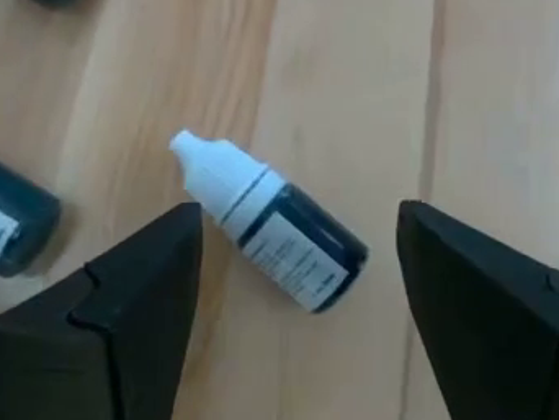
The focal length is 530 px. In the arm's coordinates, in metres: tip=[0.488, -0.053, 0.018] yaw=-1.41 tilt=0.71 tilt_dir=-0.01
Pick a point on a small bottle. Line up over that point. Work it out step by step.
Small bottle: at (281, 229)
Spot straight below the gripper: (303, 228)
Gap right in the picture ~ -0.005 m
Gap up in the picture ~ 0.000 m
Picture right, in the arm's axes = (cos(yaw), sin(yaw)) = (cos(-1.41), sin(-1.41)) = (0.160, -0.987)
Picture up, in the arm's axes = (-sin(yaw), cos(yaw)) = (0.987, 0.160)
Move = gap right * picture right + gap up * picture up = -0.005 * (0.160, -0.987) + 0.000 * (0.987, 0.160) = (-0.001, 0.005) m
Target = tip + move = (0.488, -0.053) + (-0.001, 0.005) = (0.487, -0.048) m
Length of the move = sqrt((-0.001)**2 + 0.005**2) = 0.005 m
Already lined up (within 0.02 m)? 0.005 < 0.02, so yes
